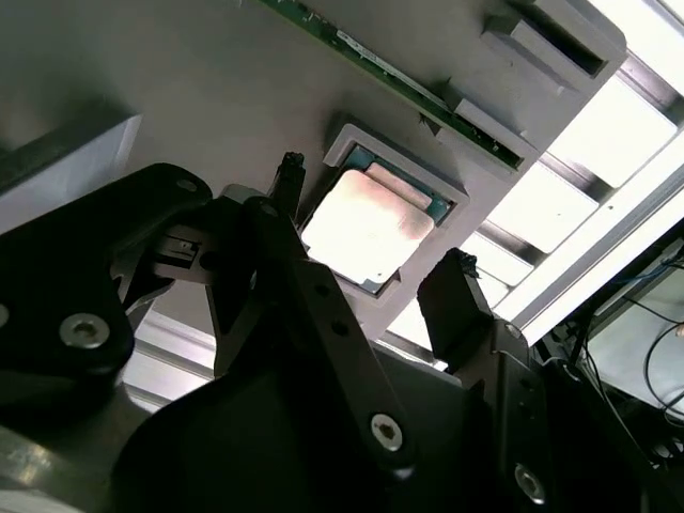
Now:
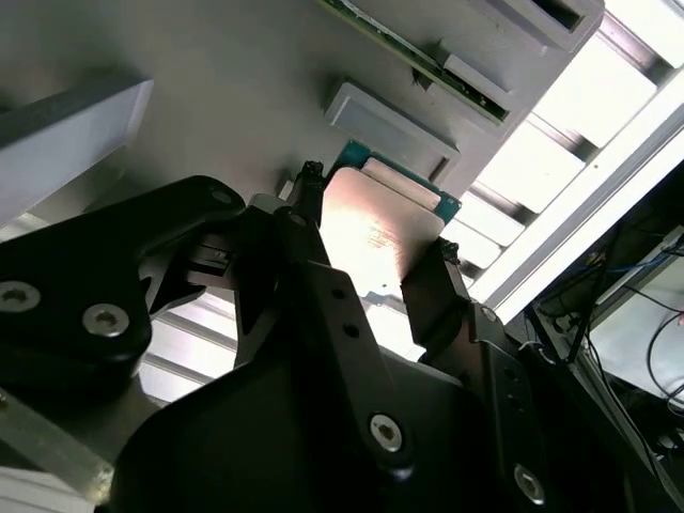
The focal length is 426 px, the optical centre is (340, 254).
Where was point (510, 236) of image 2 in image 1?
[518, 276]
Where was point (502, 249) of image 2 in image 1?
[510, 289]
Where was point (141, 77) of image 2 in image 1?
[129, 112]
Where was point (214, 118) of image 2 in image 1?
[207, 155]
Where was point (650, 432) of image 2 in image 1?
[646, 441]
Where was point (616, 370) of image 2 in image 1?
[613, 380]
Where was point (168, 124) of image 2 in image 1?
[158, 161]
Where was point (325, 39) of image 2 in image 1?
[327, 76]
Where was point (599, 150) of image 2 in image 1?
[614, 190]
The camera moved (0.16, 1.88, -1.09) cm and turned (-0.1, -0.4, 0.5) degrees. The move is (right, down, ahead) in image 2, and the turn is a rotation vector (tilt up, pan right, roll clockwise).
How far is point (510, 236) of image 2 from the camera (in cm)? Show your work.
Match in image 1: (518, 276)
Lens distortion: small
With the camera's turn undone = (518, 276) rotated by (0.1, 0.4, -0.5) degrees = (522, 274)
Disparity in y = 274 - 236 = 38 px
Pixels from centre = 274 - 254 = 20 px
Depth = (focal length * move down - pixels from centre * move ahead) / disparity = (426 * 1.88 - 20 * (-1.09)) / 38 = (800.88 - (-21.8)) / 38 = 822.68 / 38 = 21.6 cm
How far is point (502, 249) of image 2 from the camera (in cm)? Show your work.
Match in image 1: (510, 289)
Lens distortion: small
With the camera's turn undone = (510, 289) rotated by (0.1, 0.4, -0.5) degrees = (514, 287)
Disparity in y = 287 - 249 = 38 px
Pixels from centre = 287 - 254 = 33 px
Depth = (focal length * move down - pixels from centre * move ahead) / disparity = (426 * 1.88 - 33 * (-1.09)) / 38 = (800.88 - (-35.97)) / 38 = 836.85 / 38 = 22.0 cm
